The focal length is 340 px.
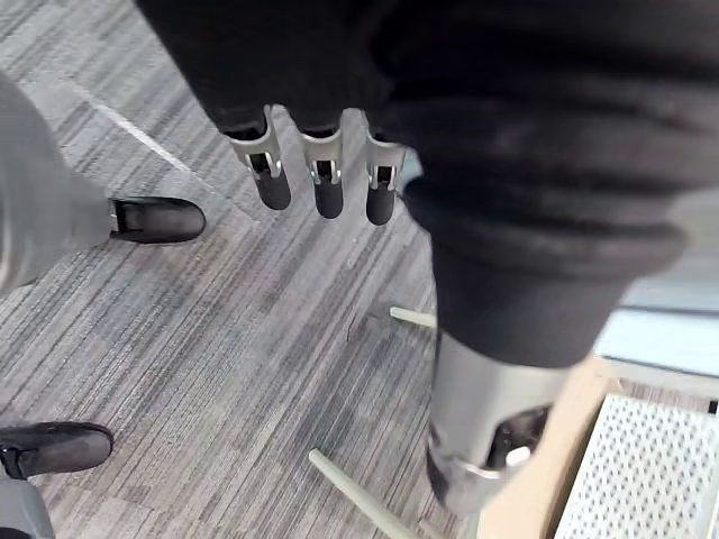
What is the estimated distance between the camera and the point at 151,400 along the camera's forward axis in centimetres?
54.3

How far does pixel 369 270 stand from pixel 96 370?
0.498 meters

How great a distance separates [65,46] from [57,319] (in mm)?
394

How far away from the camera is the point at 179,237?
53.7 centimetres

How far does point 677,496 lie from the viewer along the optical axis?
0.373 metres

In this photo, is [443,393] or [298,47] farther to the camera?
[443,393]

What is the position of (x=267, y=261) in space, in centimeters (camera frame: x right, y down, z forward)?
(-18.8, -3.4, 63.0)

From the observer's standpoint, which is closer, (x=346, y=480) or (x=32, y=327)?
(x=32, y=327)

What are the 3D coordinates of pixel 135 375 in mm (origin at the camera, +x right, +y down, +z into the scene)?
(-365, 151, 531)

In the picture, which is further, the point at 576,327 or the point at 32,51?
the point at 32,51

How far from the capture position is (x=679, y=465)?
392 millimetres

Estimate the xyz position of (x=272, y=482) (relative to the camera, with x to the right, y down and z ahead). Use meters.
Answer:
(-0.184, 0.388, 0.647)

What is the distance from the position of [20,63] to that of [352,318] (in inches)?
25.48

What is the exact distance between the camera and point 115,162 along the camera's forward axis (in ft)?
1.675

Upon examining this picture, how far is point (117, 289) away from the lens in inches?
20.34

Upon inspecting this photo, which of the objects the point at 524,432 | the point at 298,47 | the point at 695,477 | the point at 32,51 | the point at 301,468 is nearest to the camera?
the point at 298,47

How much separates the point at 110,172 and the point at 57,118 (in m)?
0.093

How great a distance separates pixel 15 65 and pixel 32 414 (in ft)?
1.596

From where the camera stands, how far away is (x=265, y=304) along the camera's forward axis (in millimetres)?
631

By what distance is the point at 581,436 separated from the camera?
0.470 meters

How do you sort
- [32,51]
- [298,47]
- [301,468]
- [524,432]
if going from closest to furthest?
[298,47] → [524,432] → [32,51] → [301,468]

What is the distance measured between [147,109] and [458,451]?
65.8 centimetres

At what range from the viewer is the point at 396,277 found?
78.2cm
